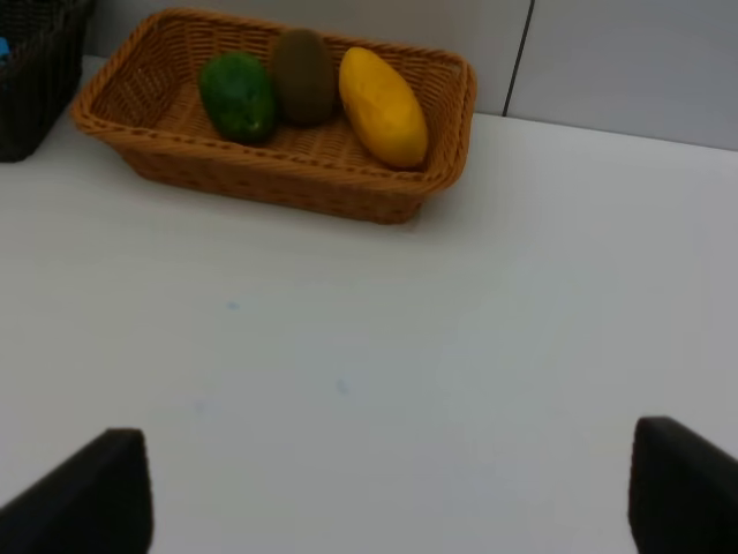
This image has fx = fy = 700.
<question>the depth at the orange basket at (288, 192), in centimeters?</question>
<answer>About 54.6 cm</answer>
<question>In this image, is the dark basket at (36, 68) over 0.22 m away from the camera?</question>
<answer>Yes</answer>
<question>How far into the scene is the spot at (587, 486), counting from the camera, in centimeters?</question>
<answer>About 42.3 cm</answer>
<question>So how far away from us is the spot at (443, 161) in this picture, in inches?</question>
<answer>About 21.5 in</answer>
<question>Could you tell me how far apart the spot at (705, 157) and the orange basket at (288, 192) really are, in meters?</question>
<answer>About 0.396 m</answer>
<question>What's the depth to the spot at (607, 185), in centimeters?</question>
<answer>About 62.4 cm</answer>
